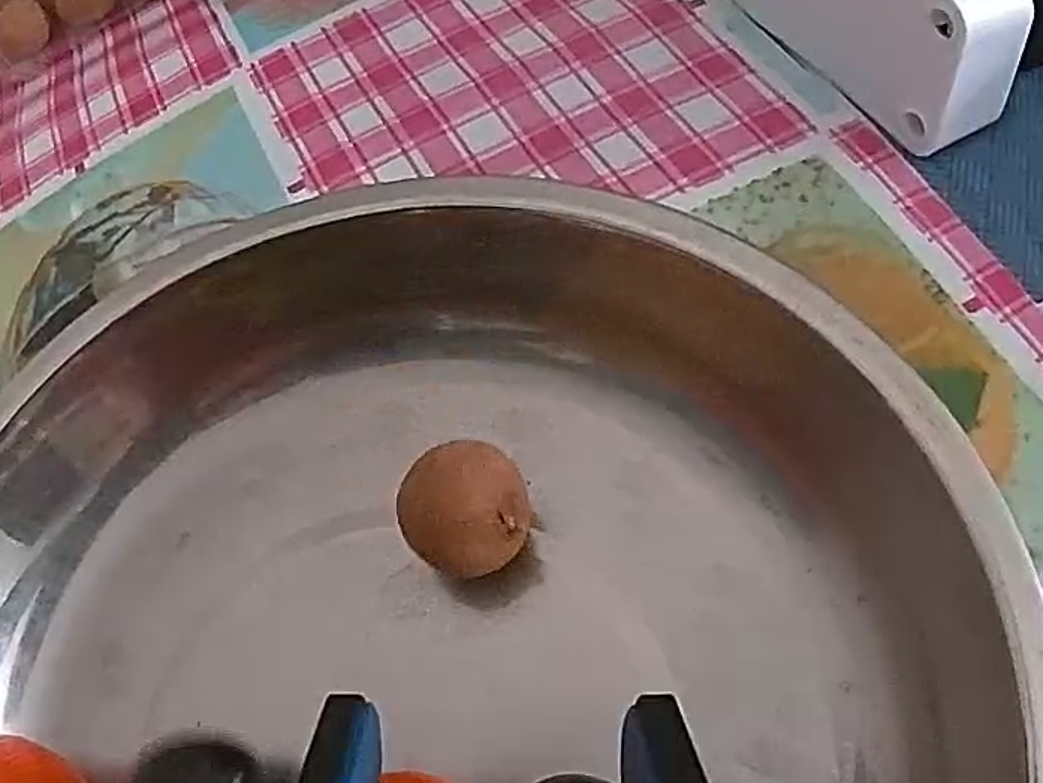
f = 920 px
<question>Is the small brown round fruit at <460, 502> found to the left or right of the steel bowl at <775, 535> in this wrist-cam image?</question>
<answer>Left.</answer>
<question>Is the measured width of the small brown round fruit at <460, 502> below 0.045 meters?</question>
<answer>Yes.</answer>
